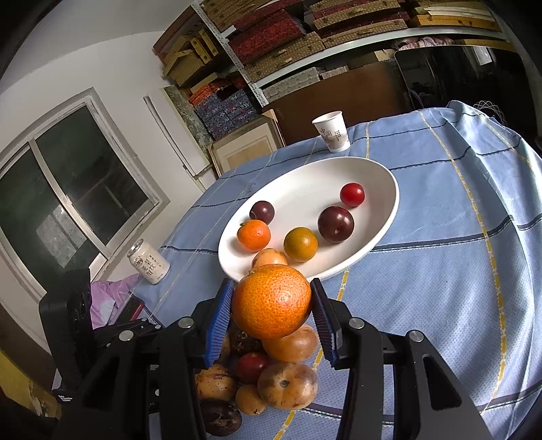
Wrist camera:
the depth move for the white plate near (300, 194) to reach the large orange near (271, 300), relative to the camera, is closer
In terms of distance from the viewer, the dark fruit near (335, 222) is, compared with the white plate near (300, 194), closer.
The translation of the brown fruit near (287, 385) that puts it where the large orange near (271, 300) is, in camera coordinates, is 0.011m to the left, 0.077m up and 0.019m back.
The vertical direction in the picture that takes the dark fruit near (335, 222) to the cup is up.
